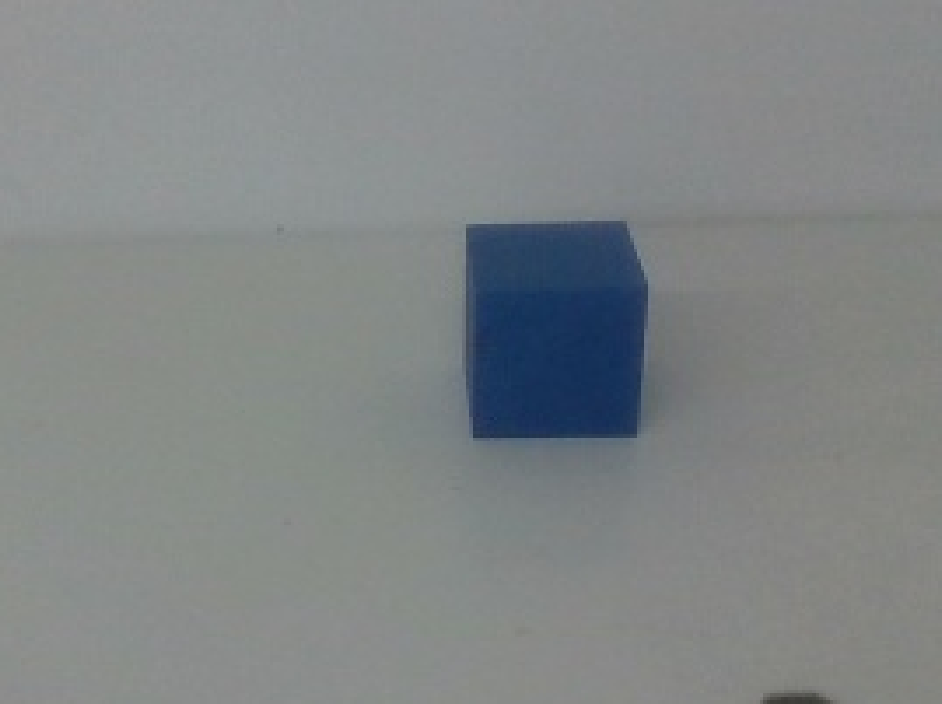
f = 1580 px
Input: Quick one: is the blue cube under 130mm wide?
Output: Yes.
